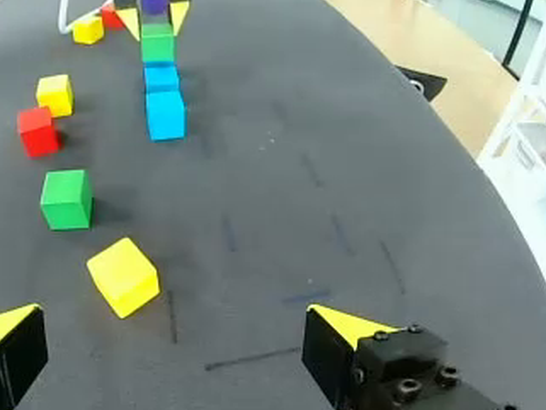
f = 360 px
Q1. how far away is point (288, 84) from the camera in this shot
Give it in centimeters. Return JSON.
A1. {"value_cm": 38.6}

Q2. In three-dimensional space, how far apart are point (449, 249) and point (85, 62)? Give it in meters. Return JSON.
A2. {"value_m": 0.432}

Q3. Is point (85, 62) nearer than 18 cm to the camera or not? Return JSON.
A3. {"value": false}

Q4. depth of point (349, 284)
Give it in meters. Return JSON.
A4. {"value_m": 0.241}

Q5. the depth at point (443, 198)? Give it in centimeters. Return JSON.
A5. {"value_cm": 31.2}

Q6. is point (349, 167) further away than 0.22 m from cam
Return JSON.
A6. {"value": true}

